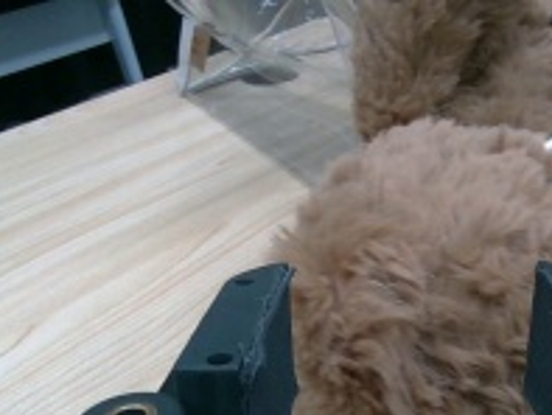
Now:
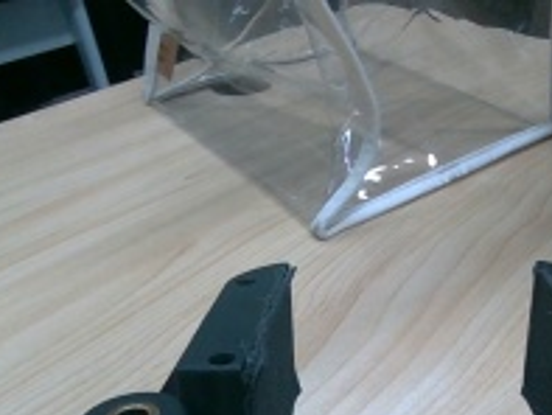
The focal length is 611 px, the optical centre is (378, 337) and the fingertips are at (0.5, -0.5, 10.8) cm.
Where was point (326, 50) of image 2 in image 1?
[348, 40]
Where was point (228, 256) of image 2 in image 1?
[258, 235]
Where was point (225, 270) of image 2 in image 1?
[255, 248]
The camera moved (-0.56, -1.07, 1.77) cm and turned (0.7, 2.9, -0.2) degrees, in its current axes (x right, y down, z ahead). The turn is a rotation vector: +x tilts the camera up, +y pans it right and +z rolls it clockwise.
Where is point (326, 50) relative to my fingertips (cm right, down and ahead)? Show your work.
In image 1: (348, 40)
Lens distortion: small
Without the rotation = (348, 40) rotated by (-0.7, -2.9, 0.2) degrees = (318, 48)
Disparity in x = 318 - 326 = -8 px, too small to triangulate
Depth ~ 28.8 cm
Right of the camera = (x - centre x) * depth / focal length = (326 - 378) * 28.8 / 611 = -2.5 cm
Down from the camera = (y - centre y) * depth / focal length = (50 - 337) * 28.8 / 611 = -13.5 cm
Offset = (right, down, depth) - fingertips = (-2.5, -13.5, 28.8) - (0.5, -0.5, 10.8) = (-3.0, -13.0, 18.0) cm
Would closing now pinch that exact spot? no
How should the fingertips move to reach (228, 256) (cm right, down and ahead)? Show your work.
In image 1: (258, 235)
Lens distortion: small
Without the rotation = (258, 235) rotated by (-0.7, -2.9, 0.2) degrees = (226, 241)
Disparity in y = 241 - 256 = -15 px
Pixels from centre = 241 - 337 = -96 px
Depth = (focal length * move down - pixels from centre * move ahead) / disparity = (611 * (-1.07) - (-96) * 1.77) / (-15) = (-653.77 - (-169.92)) / (-15) = -483.85 / (-15) = 32.3 cm
Right of the camera = (x - centre x) * depth / focal length = (228 - 378) * 32.3 / 611 = -7.9 cm
Down from the camera = (y - centre y) * depth / focal length = (256 - 337) * 32.3 / 611 = -4.3 cm
Offset = (right, down, depth) - fingertips = (-7.9, -4.3, 32.3) - (0.5, -0.5, 10.8) = (-8.4, -3.8, 21.5) cm
Would closing now pinch that exact spot? no
